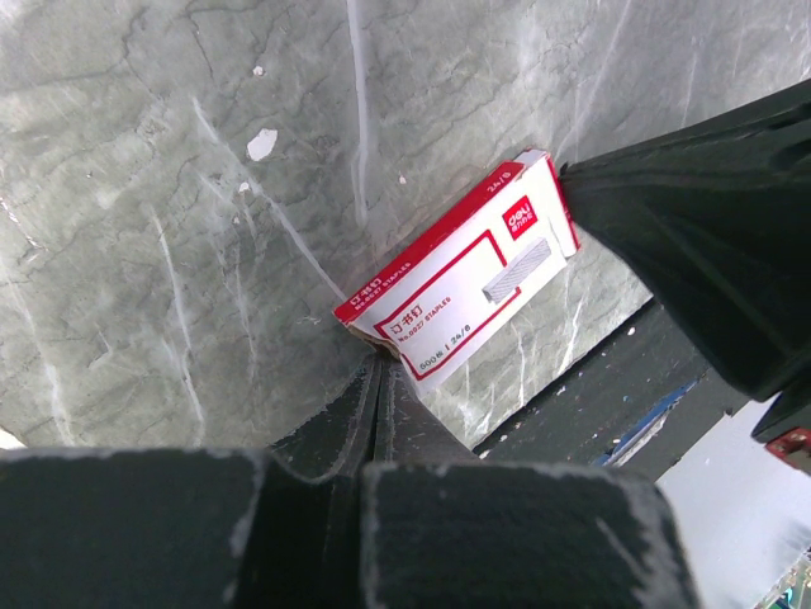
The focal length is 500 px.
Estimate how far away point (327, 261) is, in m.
0.132
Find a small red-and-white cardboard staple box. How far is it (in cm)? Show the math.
Position in the image: (463, 279)
Opposite edges: (387, 347), (561, 194)
Size in pixels = sqrt((561 - 387)^2 + (347 - 194)^2) = 232 px
Actual size: about 6.8 cm
Distance from the camera = focal length * actual size / size in pixels = 500 * 6.8 / 232 = 14.7 cm
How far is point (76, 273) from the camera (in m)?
0.105
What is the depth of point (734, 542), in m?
0.393
